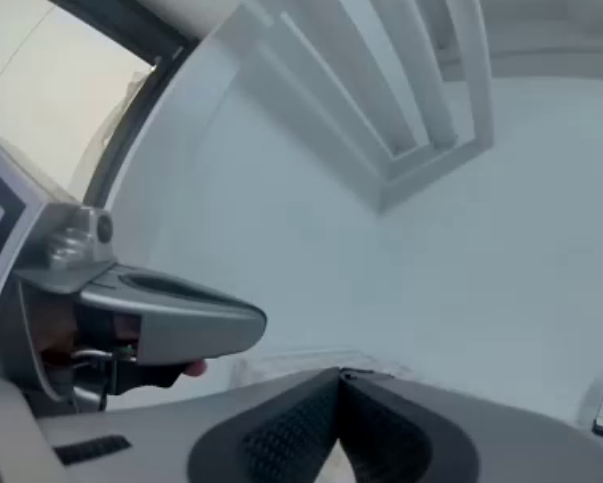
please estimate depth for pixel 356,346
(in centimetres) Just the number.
108.7

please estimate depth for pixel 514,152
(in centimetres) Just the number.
81.9

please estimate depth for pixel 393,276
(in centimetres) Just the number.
107.4

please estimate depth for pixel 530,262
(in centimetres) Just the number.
67.9

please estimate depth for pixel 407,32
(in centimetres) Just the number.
60.1

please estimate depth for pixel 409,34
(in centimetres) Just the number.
60.5

